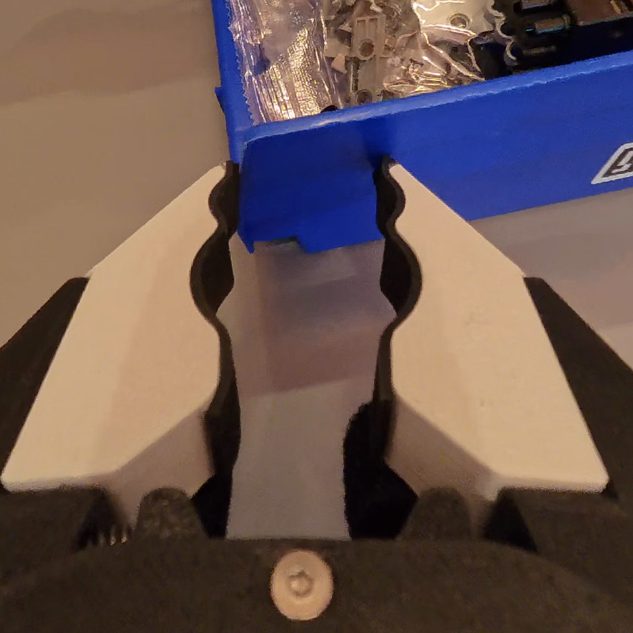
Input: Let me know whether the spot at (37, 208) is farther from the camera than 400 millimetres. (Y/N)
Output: N
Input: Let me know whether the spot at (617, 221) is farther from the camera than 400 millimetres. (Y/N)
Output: N
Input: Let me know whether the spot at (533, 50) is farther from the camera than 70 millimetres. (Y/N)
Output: Y
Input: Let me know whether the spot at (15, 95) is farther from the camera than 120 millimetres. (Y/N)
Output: Y
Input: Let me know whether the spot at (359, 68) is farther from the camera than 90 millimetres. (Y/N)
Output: Y
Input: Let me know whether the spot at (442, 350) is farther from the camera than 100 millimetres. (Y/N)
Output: N
